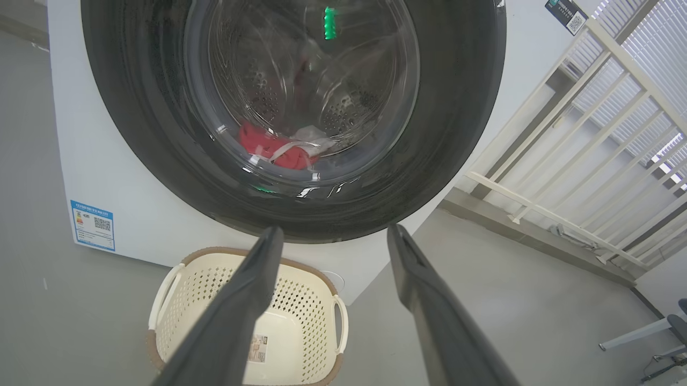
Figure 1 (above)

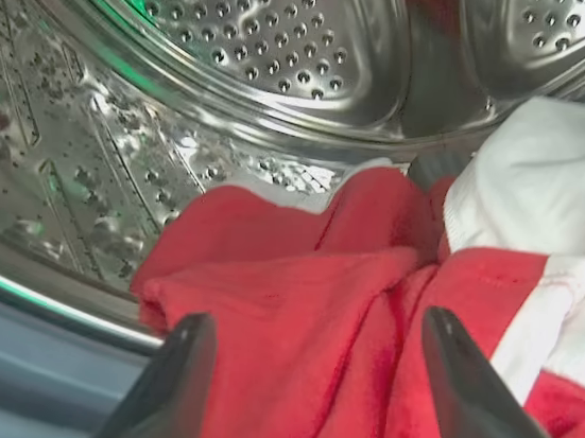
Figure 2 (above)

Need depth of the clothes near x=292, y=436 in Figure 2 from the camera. approximately 13.7 cm
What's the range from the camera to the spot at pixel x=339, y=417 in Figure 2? approximately 13.7 cm
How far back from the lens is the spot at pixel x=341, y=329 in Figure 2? approximately 16.0 cm
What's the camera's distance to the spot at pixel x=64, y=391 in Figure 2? approximately 15.1 cm
